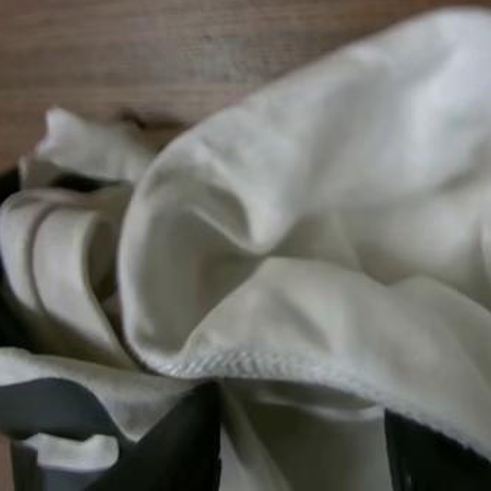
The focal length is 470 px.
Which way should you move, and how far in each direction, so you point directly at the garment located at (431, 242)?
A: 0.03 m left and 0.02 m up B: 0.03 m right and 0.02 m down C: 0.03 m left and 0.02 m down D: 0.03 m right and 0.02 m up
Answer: D
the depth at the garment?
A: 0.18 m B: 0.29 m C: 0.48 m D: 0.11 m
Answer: D
